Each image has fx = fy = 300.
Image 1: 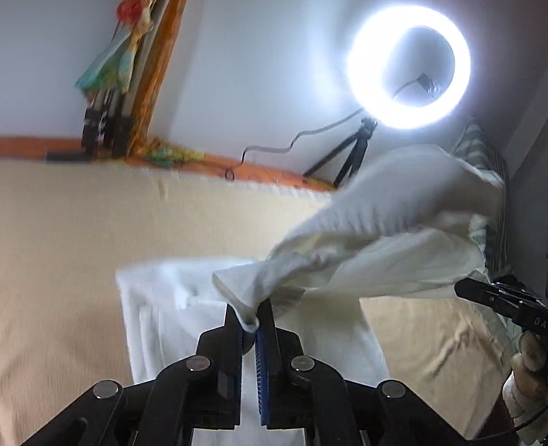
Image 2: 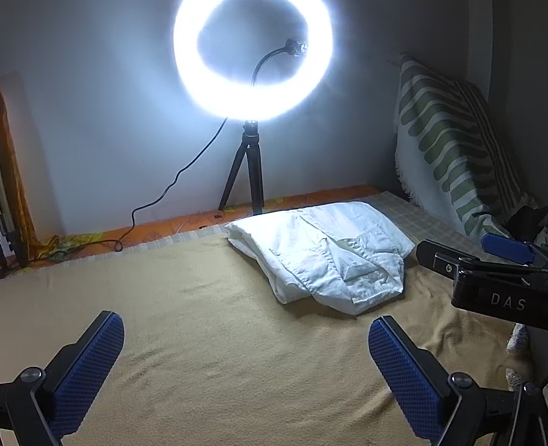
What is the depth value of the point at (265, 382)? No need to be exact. 28 cm
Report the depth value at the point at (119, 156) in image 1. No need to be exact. 41 cm
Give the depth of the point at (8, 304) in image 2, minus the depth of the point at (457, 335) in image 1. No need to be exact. -16 cm
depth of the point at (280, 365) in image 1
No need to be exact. 8 cm
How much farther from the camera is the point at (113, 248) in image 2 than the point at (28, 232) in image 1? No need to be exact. 23 cm
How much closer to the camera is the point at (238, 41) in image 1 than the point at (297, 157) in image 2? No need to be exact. 27 cm
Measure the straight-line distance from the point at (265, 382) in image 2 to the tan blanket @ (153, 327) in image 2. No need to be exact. 15 cm
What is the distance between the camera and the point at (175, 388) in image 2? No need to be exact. 26 cm
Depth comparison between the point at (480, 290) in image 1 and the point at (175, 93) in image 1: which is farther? The point at (175, 93) in image 1
